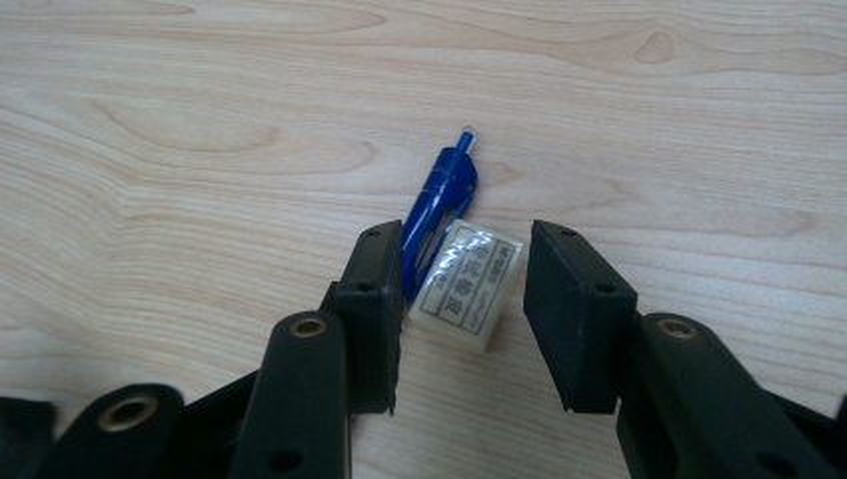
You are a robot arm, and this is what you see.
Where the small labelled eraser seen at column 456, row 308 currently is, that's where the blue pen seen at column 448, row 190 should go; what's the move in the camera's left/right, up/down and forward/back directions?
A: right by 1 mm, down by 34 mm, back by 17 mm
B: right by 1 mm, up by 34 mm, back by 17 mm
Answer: A
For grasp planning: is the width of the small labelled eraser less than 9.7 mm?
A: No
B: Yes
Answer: A
